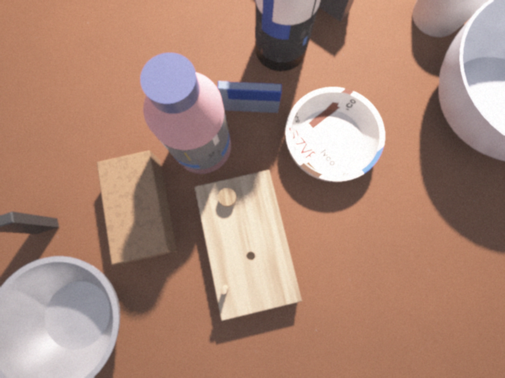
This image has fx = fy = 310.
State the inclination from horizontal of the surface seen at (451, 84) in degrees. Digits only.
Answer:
86
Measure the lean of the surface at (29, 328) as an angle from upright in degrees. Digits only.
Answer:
33
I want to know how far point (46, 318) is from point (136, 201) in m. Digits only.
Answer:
0.119
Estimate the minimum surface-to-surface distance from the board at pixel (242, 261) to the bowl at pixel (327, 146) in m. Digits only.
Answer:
0.022
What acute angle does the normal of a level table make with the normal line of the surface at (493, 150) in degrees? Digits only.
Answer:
77
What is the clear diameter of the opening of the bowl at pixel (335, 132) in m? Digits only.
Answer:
0.074
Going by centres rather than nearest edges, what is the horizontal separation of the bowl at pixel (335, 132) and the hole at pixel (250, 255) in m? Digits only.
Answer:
0.122
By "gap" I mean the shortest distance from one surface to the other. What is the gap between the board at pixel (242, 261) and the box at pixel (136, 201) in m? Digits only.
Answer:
0.028
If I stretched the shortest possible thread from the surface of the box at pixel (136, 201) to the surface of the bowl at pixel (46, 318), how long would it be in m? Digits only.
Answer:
0.008
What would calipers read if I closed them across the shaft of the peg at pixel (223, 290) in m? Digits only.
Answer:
0.004
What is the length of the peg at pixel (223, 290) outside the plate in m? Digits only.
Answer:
0.017
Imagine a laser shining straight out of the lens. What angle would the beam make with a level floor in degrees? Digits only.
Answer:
79
